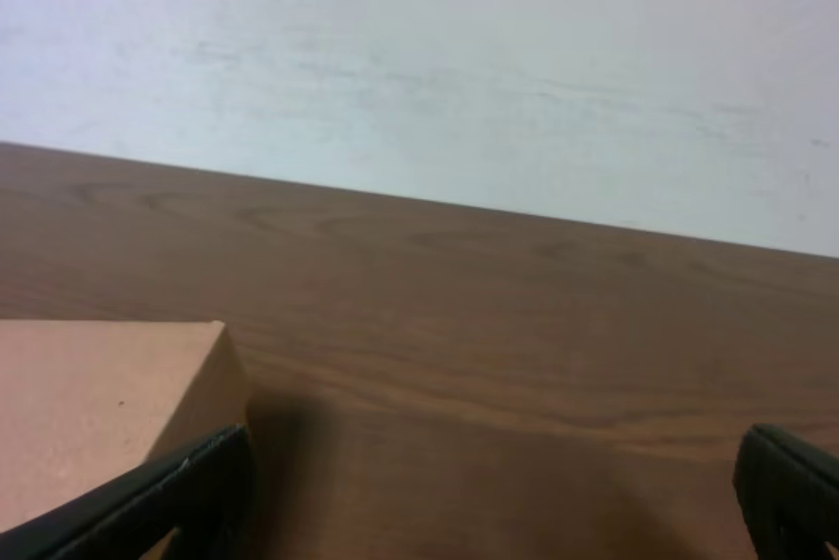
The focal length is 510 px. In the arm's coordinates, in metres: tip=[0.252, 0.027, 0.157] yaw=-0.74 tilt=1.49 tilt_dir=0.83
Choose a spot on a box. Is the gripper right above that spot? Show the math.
Box: at (115, 388)
Going straight down, the gripper lands: below the picture
Gap right in the picture: about -0.143 m
Gap up in the picture: about 0.081 m
Picture right, in the arm's axes = (cos(yaw), sin(yaw)) = (cos(-0.74), sin(-0.74)) = (0.738, -0.674)
Picture up, in the arm's axes = (-sin(yaw), cos(yaw)) = (0.674, 0.738)
Move = gap right * picture right + gap up * picture up = -0.143 * (0.738, -0.674) + 0.081 * (0.674, 0.738) = (-0.051, 0.156) m
Goal = tip + move = (0.252, 0.027) + (-0.051, 0.156) = (0.201, 0.183) m
Length of the move = sqrt((-0.051)^2 + 0.156^2) = 0.164 m
Lined up (within 0.02 m)? 0.164 >= 0.02, so no
